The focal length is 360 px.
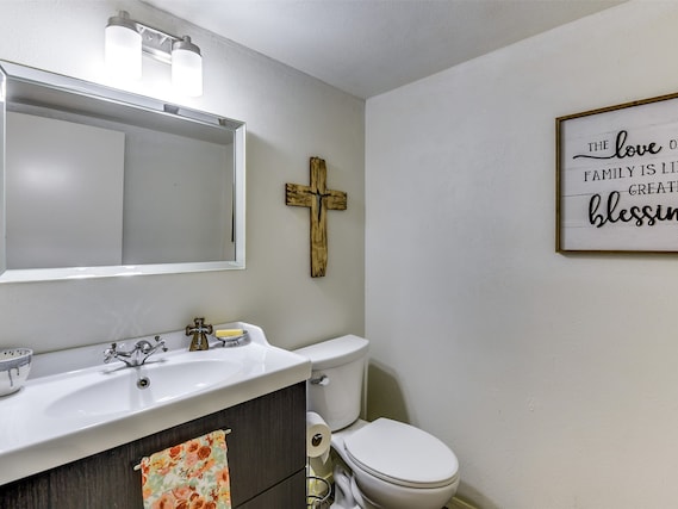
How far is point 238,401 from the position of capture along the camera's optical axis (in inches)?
39.3

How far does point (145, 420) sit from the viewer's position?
0.84 m

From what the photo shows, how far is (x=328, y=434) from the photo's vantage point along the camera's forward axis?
141 centimetres

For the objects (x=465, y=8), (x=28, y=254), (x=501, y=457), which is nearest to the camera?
(x=28, y=254)

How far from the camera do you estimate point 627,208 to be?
1.26 metres

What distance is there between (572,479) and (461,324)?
28.5 inches

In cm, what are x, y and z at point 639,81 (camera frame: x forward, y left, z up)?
(124, -107, 61)

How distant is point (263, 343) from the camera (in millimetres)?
1418

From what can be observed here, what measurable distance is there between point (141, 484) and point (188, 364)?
16.8 inches

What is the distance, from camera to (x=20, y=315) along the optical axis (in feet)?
3.55

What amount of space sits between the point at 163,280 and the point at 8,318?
0.42 m

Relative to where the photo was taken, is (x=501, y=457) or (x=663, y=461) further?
(x=501, y=457)

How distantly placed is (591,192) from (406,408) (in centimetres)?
137

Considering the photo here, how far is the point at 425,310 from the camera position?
6.10ft

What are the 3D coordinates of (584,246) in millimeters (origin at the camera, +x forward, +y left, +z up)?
(1357, -951, 32)

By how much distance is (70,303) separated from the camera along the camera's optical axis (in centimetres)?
116

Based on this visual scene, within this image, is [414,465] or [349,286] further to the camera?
[349,286]

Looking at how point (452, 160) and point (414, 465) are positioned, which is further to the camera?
point (452, 160)

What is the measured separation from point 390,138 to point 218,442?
1667 millimetres

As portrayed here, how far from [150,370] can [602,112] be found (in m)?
1.83

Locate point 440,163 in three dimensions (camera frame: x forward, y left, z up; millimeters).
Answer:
(1797, -513, 456)

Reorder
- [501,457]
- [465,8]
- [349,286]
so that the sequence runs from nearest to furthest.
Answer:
[465,8]
[501,457]
[349,286]

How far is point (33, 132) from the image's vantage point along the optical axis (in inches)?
43.9
